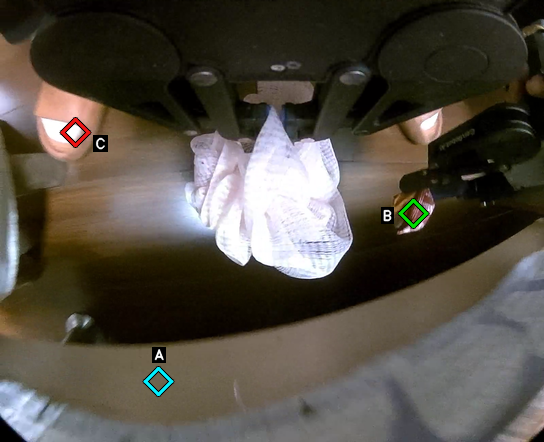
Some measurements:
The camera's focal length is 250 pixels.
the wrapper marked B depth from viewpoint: 204 millimetres
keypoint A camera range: 117 millimetres
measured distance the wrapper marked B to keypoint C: 415 millimetres
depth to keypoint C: 253 millimetres
